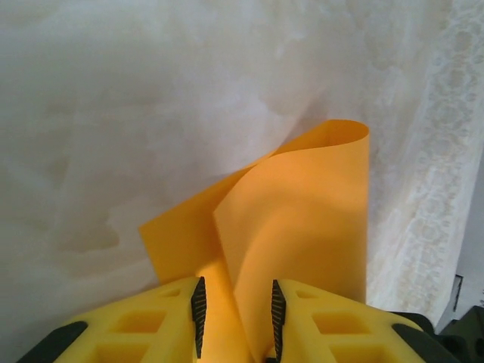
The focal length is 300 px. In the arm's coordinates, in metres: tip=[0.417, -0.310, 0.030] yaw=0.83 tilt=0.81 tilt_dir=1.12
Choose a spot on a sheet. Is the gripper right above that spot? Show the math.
Sheet: pixel (302, 205)
Going straight down, the gripper lands at: (216, 278)
Error right in the picture ≈ 0.043 m
Error up in the picture ≈ 0.018 m
Picture right, in the arm's axes = (cos(yaw), sin(yaw)) = (cos(0.83), sin(0.83)) = (0.675, 0.738)
Picture up, in the arm's axes = (-sin(yaw), cos(yaw)) = (-0.738, 0.675)
Move = error right · picture right + error up · picture up = 0.043 · (0.675, 0.738) + 0.018 · (-0.738, 0.675) = (0.016, 0.044) m
Target = tip + move = (0.417, -0.310) + (0.016, 0.044) = (0.433, -0.266) m
Length of the move = √(0.016² + 0.044²) = 0.047 m
Lined up (within 0.02 m)? 0.047 ≥ 0.02, so no
